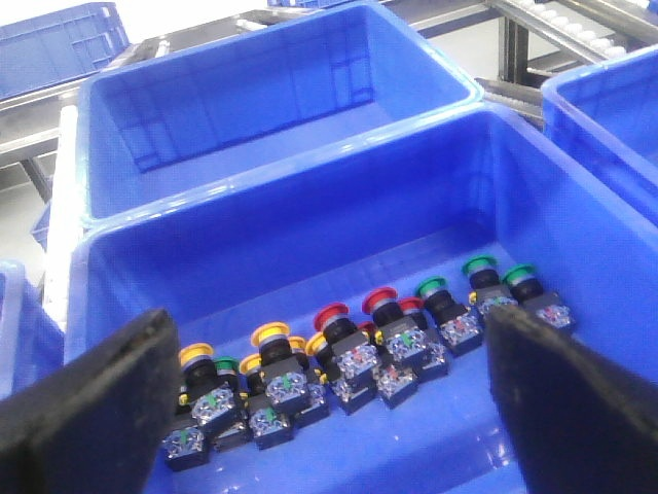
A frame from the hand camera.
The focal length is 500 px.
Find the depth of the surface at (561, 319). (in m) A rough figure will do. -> 0.47 metres
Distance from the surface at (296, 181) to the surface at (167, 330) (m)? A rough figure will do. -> 0.39 metres
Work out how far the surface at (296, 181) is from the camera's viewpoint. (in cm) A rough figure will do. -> 48 centimetres
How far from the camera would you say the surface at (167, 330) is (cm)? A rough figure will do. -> 10 centimetres
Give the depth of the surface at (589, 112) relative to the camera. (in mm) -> 549 millimetres
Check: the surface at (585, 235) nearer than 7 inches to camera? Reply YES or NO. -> NO
